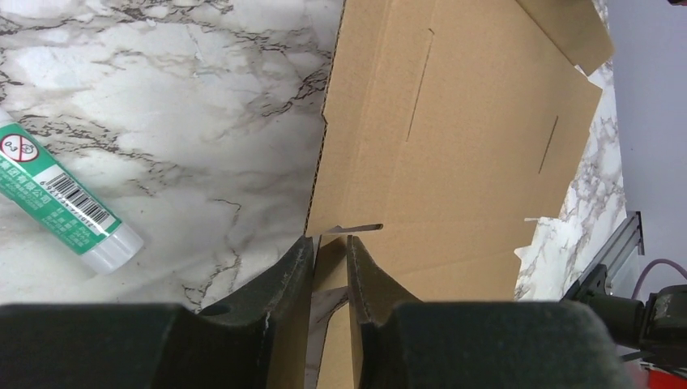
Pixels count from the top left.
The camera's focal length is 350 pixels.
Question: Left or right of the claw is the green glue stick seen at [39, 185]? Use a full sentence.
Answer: To center on the green glue stick seen at [39, 185], the arm must translate left.

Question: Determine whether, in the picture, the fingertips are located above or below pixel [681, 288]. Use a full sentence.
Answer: In the picture, the fingertips are above pixel [681, 288].

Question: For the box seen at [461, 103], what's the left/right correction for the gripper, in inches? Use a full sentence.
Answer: The horizontal offset in the image from the tool tip to the box seen at [461, 103] is 2.9 in right.

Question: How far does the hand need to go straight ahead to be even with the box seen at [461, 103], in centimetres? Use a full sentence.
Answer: Along the tool axis, the box seen at [461, 103] sits beyond the tool tip by 8.8 cm.

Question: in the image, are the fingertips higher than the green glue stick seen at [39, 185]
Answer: No.

